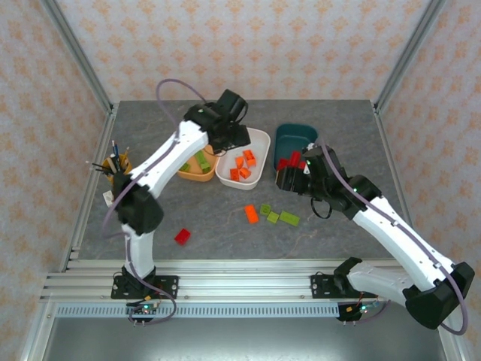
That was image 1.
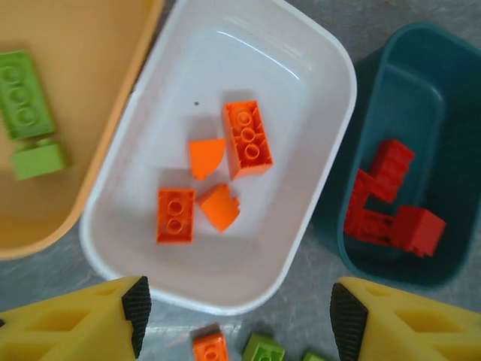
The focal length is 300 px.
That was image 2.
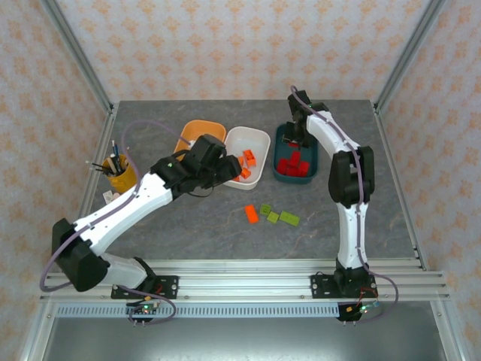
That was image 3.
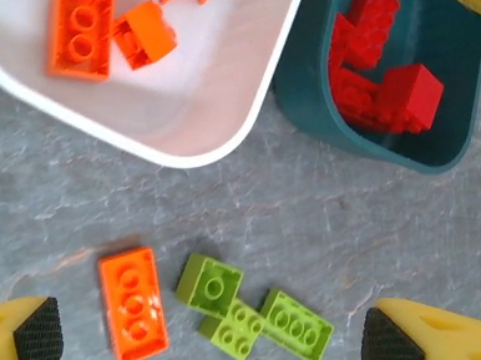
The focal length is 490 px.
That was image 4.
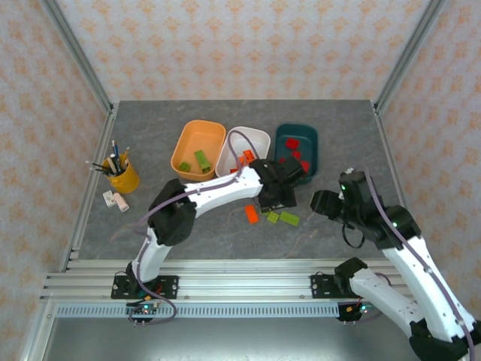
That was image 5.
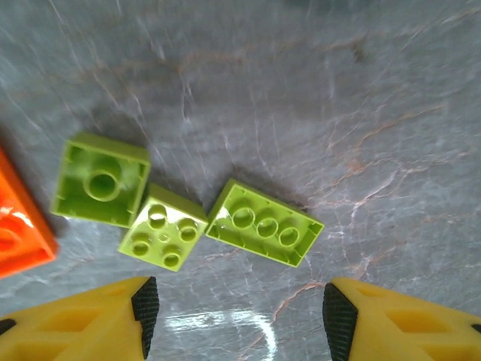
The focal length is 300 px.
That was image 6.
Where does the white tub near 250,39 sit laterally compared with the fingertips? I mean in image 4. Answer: 2.3 cm to the right.
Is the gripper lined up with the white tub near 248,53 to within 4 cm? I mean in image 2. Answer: No.
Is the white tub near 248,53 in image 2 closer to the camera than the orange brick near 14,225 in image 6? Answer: No.
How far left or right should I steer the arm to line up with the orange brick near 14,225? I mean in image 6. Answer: 9.8 cm to the left.
